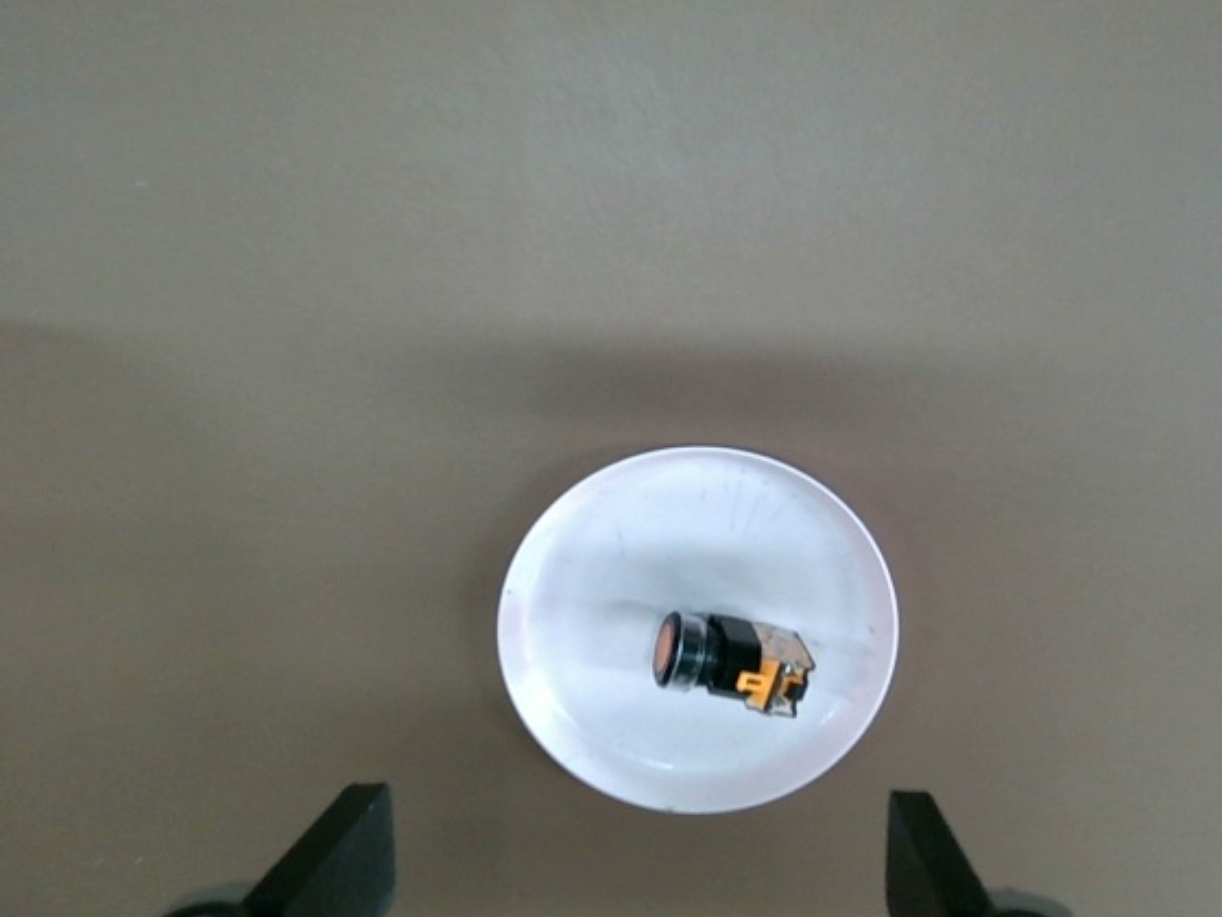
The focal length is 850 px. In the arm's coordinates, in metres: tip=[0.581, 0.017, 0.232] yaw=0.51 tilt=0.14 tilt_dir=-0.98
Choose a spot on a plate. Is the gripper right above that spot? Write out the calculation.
Plate: at (695, 527)
Going straight down, the gripper lands at: (668, 507)
Offset right in the image ~ 0.012 m
Offset up in the image ~ -0.009 m
Image right, in the arm's axes = (cos(yaw), sin(yaw)) = (cos(0.51), sin(0.51)) = (0.873, 0.488)
Image up, in the arm's axes = (-sin(yaw), cos(yaw)) = (-0.488, 0.873)
Move = offset right * image right + offset up * image up = 0.012 * (0.873, 0.488) + (-0.009) * (-0.488, 0.873) = (0.015, -0.002) m
Goal = tip + move = (0.581, 0.017) + (0.015, -0.002) = (0.596, 0.015) m
Distance to move = sqrt(0.015**2 + (-0.002)**2) = 0.015 m
Lined up (within 0.02 m)? 0.015 < 0.02, so yes
